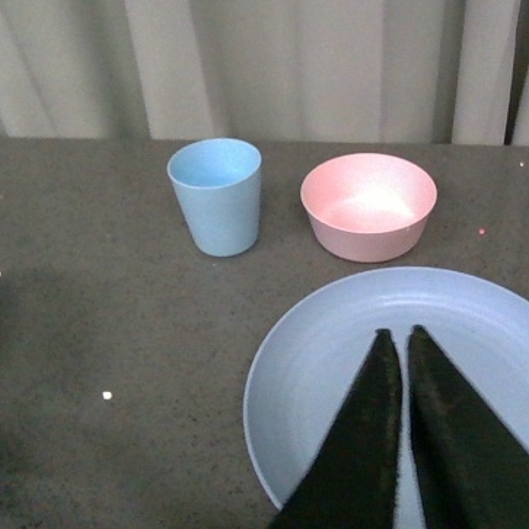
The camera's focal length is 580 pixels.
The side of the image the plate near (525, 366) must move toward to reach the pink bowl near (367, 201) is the left.
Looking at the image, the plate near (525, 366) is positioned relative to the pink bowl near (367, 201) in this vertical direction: down.
